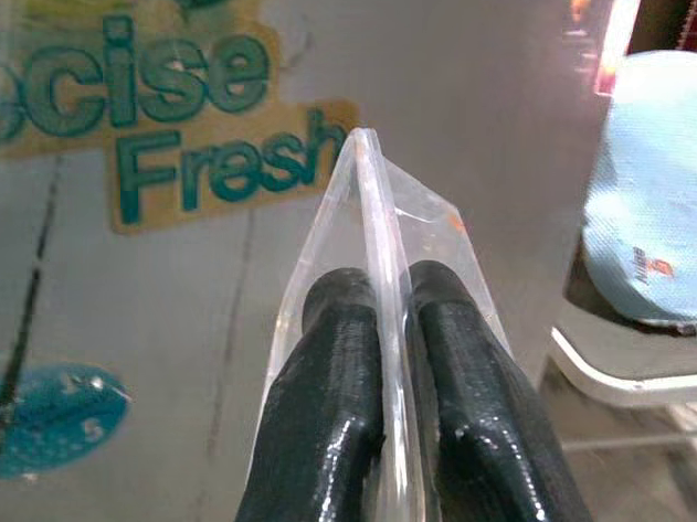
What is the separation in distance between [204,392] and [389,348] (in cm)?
18.3

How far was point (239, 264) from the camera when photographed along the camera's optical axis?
0.20m

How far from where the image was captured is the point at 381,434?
0.06 metres

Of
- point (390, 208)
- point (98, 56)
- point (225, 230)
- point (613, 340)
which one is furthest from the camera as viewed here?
point (613, 340)

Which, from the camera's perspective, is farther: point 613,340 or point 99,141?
point 613,340

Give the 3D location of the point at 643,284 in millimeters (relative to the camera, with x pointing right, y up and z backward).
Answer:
(424, -33, -639)

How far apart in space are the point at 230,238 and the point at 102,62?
0.262 ft

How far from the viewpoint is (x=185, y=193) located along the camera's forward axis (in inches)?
6.98

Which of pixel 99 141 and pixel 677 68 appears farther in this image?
pixel 677 68

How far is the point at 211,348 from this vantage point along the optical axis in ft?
0.71

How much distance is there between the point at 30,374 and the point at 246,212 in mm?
111

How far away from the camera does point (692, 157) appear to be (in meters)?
0.67

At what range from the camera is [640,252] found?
646 millimetres

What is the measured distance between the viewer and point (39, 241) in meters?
0.16

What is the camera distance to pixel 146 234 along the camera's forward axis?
0.18 meters

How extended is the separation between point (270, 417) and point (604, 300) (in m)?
0.78

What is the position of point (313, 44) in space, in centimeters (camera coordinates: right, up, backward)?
(-1.4, 8.4, -17.3)

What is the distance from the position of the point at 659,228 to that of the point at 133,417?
2.375 feet

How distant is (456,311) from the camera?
0.238 ft

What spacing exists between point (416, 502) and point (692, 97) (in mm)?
830

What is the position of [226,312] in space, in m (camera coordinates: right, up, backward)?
(-0.057, -0.024, -0.211)

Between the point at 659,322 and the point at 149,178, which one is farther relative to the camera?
the point at 659,322

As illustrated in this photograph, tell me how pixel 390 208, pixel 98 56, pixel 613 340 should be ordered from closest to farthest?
pixel 390 208
pixel 98 56
pixel 613 340
